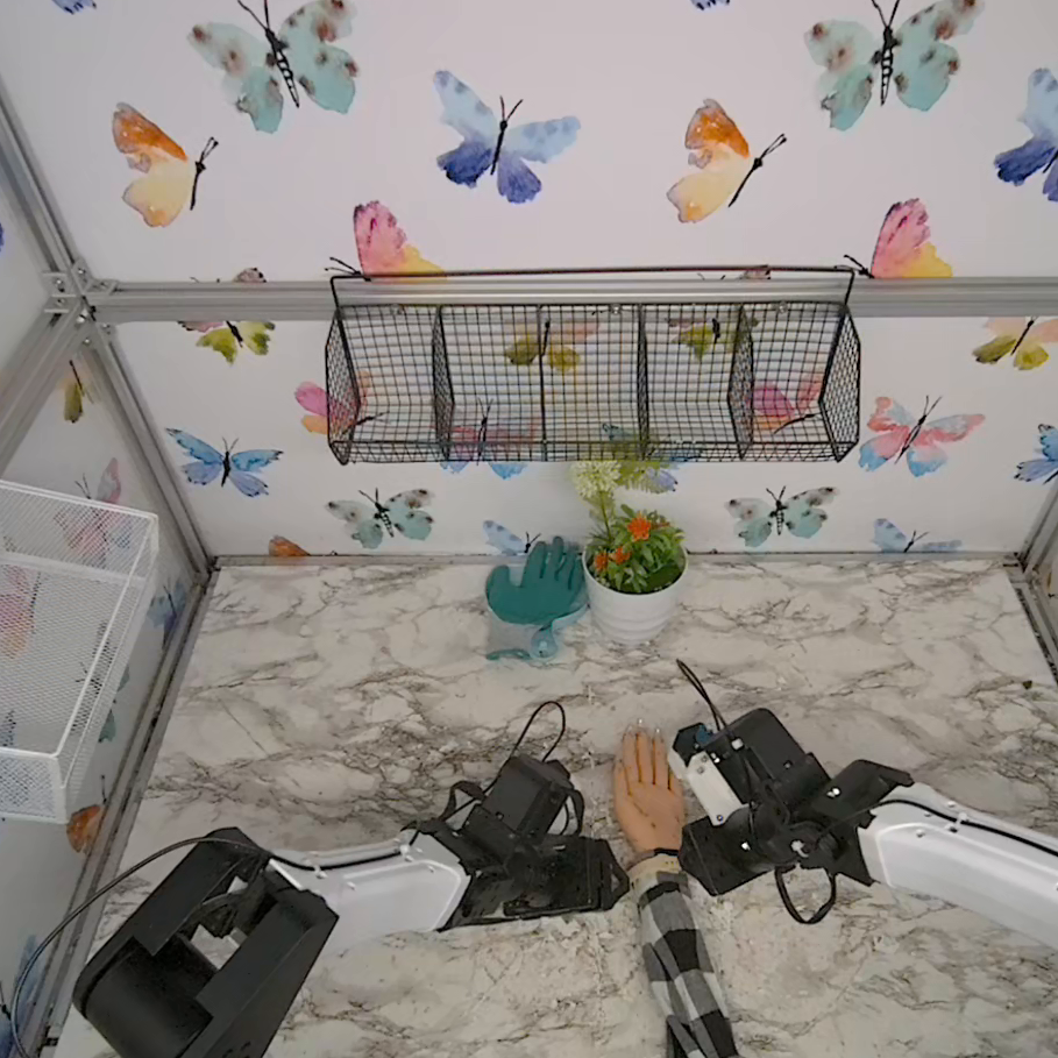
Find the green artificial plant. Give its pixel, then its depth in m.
(637, 552), 1.001 m
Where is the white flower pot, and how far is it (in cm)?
(626, 618), 109.8 cm
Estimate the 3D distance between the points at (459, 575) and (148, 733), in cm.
44.7
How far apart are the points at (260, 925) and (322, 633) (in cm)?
68.8
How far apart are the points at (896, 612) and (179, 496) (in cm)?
97.2
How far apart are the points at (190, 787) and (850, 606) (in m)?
0.86
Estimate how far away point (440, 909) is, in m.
0.64
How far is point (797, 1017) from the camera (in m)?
0.85
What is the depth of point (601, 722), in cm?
105.6
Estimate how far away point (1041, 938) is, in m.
0.52
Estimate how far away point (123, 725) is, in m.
1.09
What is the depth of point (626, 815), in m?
0.93
